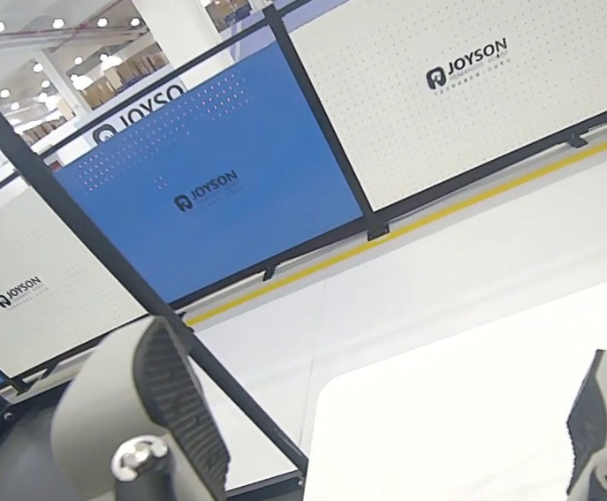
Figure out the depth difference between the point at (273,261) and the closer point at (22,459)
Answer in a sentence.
The depth of the point at (273,261) exceeds that of the point at (22,459) by 2.08 meters.
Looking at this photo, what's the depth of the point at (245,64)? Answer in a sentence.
Relative to the camera, the point at (245,64) sits at a depth of 2.23 meters.
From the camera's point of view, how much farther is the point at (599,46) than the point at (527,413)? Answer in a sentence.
Along the optical axis, the point at (599,46) is offset behind the point at (527,413) by 1.67 meters.
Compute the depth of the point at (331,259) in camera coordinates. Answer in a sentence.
The distance from the camera to the point at (331,259) is 2.47 meters.
